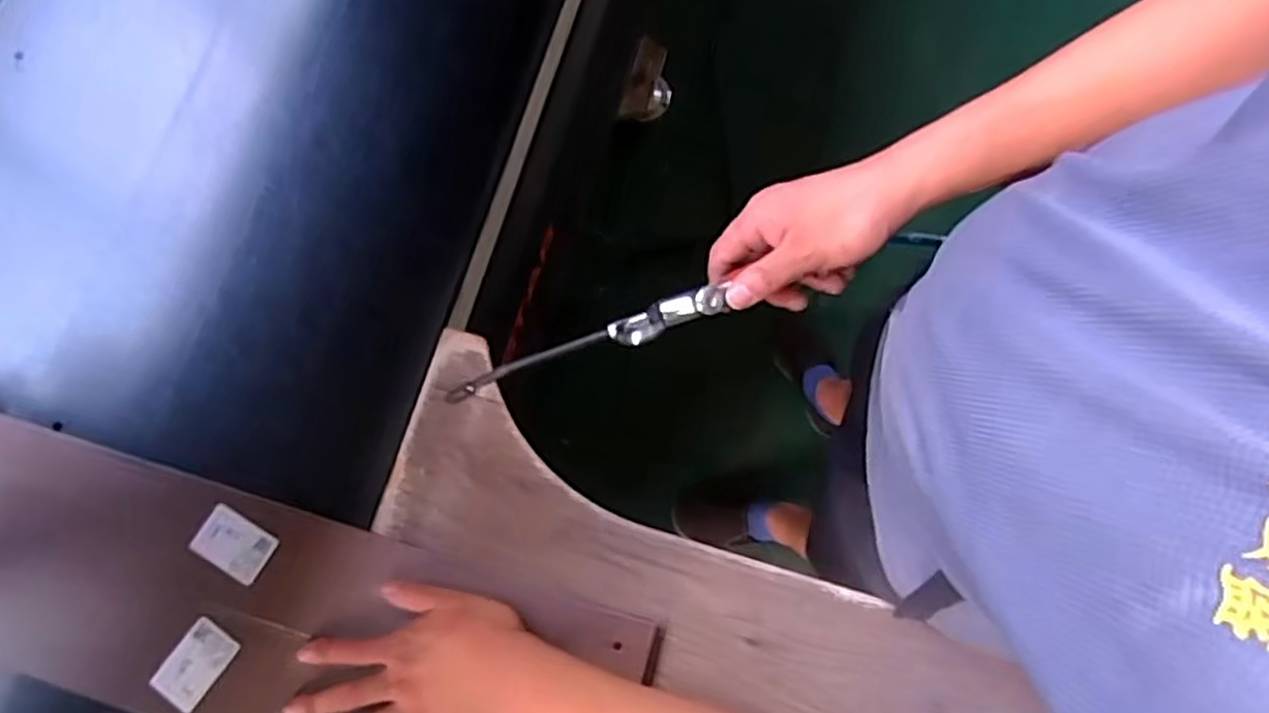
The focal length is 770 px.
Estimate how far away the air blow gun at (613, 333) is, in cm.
53.0
